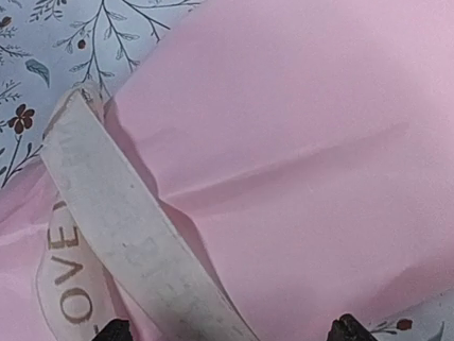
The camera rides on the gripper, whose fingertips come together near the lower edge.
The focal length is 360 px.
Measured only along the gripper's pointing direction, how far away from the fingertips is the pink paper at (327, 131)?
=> 1.7 in
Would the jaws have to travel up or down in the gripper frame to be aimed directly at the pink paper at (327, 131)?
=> up
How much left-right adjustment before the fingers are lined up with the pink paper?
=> right 1.2 in
